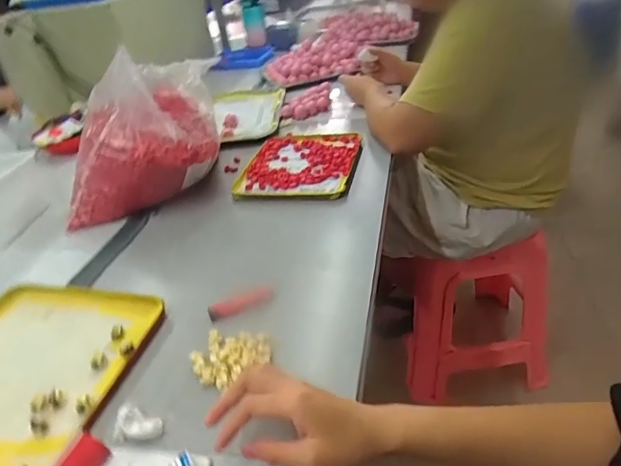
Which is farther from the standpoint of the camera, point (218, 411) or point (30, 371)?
point (30, 371)

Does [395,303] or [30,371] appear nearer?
[30,371]

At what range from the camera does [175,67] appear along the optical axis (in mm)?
748

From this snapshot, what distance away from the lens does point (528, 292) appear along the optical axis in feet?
3.692

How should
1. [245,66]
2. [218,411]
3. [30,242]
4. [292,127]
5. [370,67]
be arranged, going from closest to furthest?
1. [218,411]
2. [30,242]
3. [292,127]
4. [370,67]
5. [245,66]

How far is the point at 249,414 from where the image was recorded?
1.220 feet

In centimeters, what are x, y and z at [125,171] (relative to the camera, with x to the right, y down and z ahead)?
(-27.9, -9.3, 70.8)

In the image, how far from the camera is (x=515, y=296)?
143.7 centimetres

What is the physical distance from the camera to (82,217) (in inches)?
28.99

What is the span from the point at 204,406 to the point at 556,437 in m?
0.322

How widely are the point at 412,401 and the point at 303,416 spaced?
937mm

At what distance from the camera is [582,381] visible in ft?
4.889

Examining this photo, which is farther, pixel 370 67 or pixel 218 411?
pixel 370 67

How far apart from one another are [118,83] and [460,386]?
3.450 ft

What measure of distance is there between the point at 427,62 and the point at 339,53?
24.92 inches

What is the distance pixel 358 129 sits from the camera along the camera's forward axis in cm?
103.0

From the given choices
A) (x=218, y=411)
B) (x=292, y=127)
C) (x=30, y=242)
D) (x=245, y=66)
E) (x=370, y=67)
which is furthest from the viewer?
(x=245, y=66)

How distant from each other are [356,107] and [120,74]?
561 mm

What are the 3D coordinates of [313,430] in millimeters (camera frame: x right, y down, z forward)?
(3, 154, 365)

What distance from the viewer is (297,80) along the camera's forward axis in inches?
48.09

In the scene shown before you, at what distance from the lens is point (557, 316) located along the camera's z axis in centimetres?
209.0

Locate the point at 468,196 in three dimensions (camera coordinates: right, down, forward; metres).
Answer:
(0.330, -0.077, 0.980)

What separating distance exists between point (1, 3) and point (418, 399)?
155.6cm
